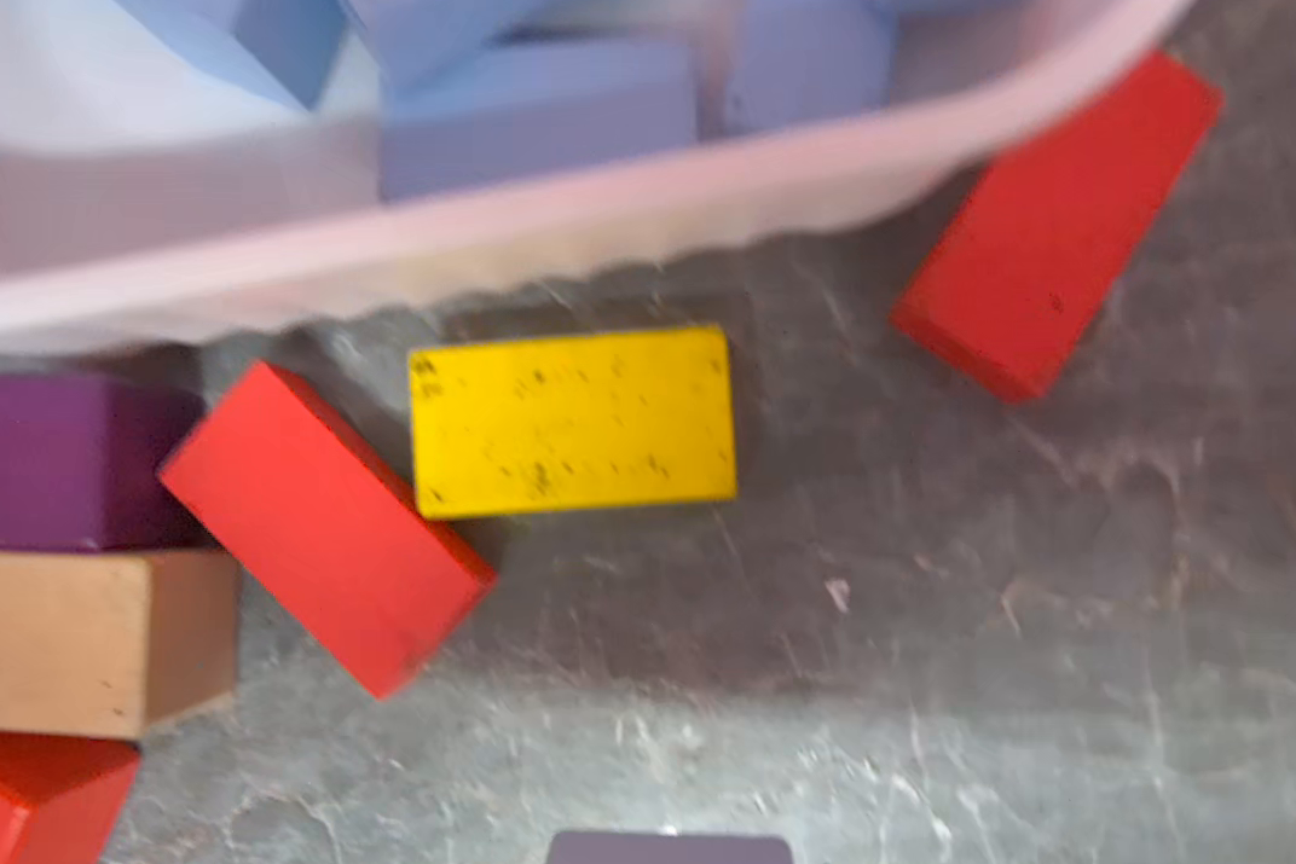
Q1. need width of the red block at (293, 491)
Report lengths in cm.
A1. 3.1

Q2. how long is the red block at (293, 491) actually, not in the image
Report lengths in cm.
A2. 6.0

